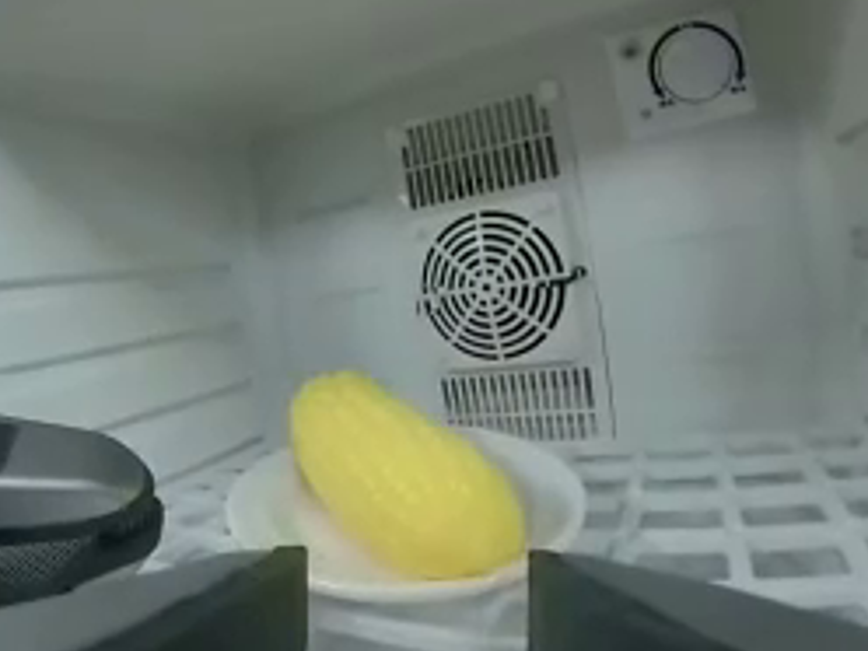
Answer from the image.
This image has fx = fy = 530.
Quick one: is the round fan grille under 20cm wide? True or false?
true

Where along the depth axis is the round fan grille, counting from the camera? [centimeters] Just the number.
28.6

